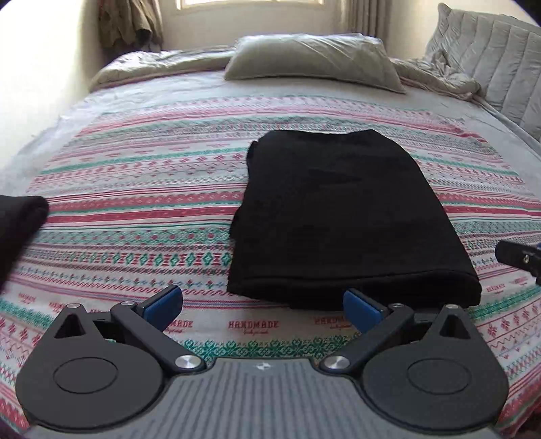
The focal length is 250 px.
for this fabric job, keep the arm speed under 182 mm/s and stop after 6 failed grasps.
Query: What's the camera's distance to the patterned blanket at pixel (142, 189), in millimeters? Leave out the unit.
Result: 306
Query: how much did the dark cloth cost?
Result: can't tell from the photo
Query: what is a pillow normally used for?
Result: it's for resting your head on while you sleep or lie down.
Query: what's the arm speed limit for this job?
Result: the arm has to stay under 182 mm/s.
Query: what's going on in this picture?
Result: a black gripper with blue parts is facing a dark piece of fabric laid out on a striped floral cover, with grey cushiony things further back.
